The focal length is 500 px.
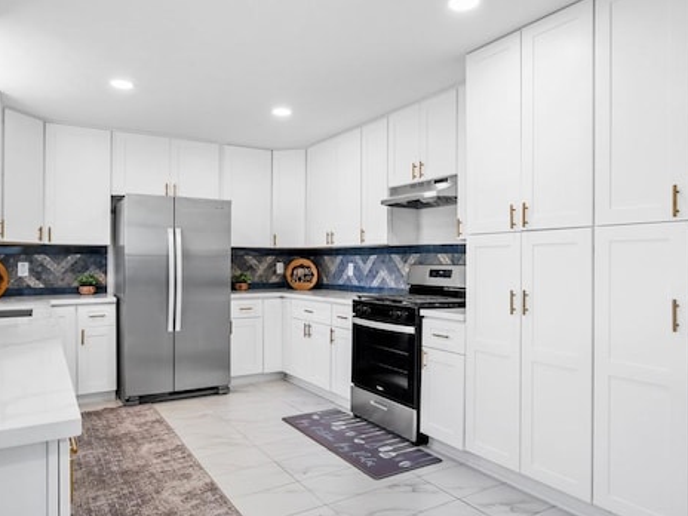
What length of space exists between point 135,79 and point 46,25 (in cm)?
76

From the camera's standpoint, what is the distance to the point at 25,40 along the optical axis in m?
2.74

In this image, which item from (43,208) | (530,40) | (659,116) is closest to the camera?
(659,116)

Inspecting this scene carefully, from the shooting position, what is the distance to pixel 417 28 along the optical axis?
266cm

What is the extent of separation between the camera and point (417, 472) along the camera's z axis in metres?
2.91

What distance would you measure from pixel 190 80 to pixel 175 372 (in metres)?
2.47

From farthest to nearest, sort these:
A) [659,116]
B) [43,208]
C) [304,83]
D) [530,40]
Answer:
[43,208] → [304,83] → [530,40] → [659,116]

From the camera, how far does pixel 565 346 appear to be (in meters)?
2.42

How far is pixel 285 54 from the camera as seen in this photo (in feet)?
9.75

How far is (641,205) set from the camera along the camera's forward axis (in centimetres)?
216

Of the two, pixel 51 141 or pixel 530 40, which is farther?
pixel 51 141

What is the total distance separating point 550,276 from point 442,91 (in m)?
1.68

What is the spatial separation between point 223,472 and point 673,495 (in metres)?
2.20

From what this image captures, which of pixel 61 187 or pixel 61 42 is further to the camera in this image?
pixel 61 187

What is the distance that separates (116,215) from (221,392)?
1887mm

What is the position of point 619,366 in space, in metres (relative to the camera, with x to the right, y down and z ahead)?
(1.19, 0.47, 2.21)

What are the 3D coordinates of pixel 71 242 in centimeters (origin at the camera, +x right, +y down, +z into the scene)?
(-238, -13, 433)

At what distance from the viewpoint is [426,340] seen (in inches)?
127

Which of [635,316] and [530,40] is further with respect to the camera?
[530,40]

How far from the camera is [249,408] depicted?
4118 millimetres

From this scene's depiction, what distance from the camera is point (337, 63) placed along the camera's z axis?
3109mm

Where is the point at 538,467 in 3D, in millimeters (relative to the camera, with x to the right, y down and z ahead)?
(974, 1052, 2534)

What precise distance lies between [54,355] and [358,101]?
283 centimetres
